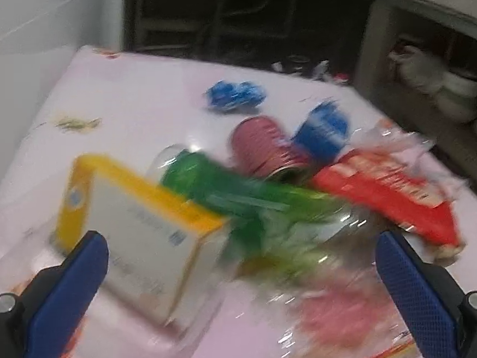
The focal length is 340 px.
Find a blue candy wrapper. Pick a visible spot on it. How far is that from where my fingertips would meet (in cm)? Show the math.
Where the fingertips would meet: pixel (242, 228), depth ≈ 13.1 cm
Blue candy wrapper: pixel (227, 95), depth ≈ 47.6 cm
Forward = object depth − fingertip depth = 47.6 − 13.1 = 34.5 cm
Right of the fingertips ≈ -2.2 cm
Down from the fingertips ≈ -10.0 cm
Distance = √(forward² + right² + down²) = √(34.5² + (-2.2)² + (-10.0)²) = 36.0 cm
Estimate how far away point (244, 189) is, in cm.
24.5
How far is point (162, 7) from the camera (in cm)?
159.6
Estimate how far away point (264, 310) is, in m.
0.22
